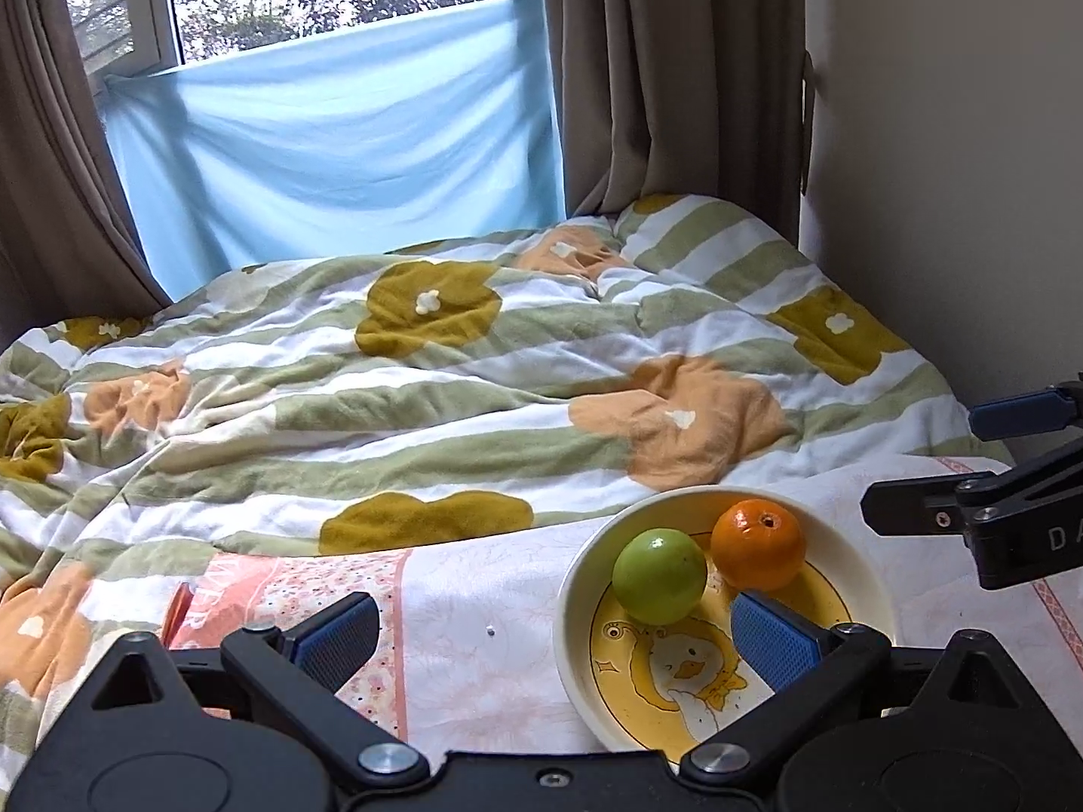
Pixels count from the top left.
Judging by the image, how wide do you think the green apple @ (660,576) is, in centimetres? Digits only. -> 5.3
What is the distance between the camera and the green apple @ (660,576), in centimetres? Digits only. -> 29.7
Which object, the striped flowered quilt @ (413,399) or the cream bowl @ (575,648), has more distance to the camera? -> striped flowered quilt
